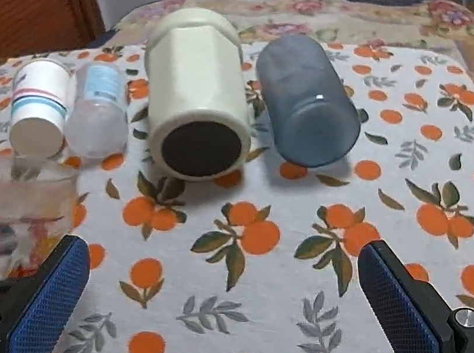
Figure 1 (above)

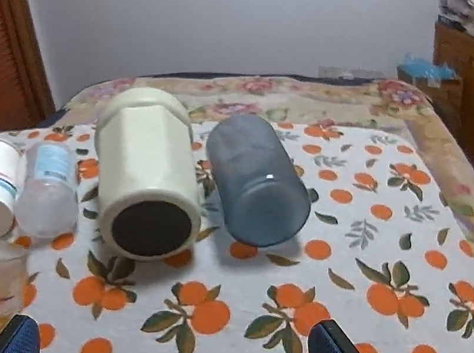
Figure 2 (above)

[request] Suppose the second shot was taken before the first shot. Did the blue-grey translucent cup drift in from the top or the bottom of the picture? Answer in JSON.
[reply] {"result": "the bottom"}
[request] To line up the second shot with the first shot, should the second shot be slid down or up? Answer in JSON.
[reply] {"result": "up"}
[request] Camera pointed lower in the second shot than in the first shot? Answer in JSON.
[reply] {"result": "no"}
